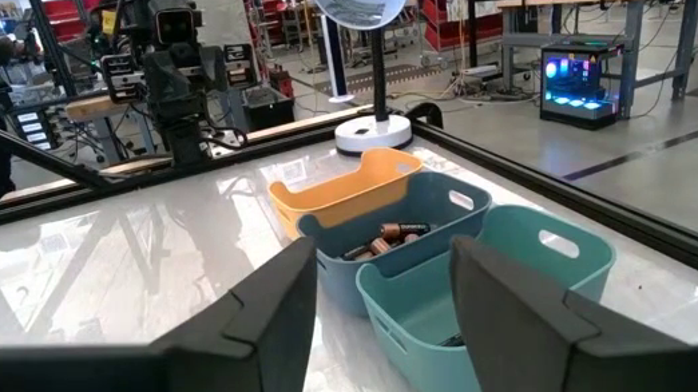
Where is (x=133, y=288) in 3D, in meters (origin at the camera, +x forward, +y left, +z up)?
(0.451, 0.225, -0.096)

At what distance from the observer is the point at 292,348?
0.251ft

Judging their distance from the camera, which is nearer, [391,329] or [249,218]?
[391,329]

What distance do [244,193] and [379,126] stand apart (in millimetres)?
255

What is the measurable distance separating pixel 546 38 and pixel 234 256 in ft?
11.154

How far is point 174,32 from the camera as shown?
0.540m

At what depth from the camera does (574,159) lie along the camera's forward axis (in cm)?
250.9

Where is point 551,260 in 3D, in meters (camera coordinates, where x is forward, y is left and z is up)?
(0.326, -0.150, -0.047)

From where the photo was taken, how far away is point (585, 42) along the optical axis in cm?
296.6

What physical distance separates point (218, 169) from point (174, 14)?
289 millimetres

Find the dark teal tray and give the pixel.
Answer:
(388, 234)

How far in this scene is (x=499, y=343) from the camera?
8.2 cm

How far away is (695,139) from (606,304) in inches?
112.71

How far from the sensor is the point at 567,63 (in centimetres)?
298.2

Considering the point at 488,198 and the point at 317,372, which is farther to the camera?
the point at 488,198

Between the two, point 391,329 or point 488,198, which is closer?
point 391,329

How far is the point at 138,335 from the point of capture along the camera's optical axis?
38.2 centimetres

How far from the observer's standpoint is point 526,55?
3.987 m
